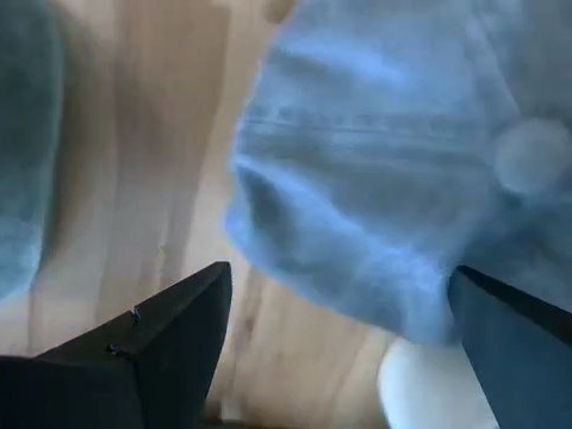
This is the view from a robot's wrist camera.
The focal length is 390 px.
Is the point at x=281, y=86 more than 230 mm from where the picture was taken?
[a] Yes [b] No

[b]

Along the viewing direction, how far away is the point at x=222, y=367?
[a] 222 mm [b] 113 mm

[a]

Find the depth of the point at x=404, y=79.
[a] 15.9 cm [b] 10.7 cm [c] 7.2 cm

[b]

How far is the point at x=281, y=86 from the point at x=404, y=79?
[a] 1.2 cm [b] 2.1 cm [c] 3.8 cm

[c]

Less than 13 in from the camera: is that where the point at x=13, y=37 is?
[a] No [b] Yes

[b]

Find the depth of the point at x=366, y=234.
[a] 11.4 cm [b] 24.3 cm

[a]

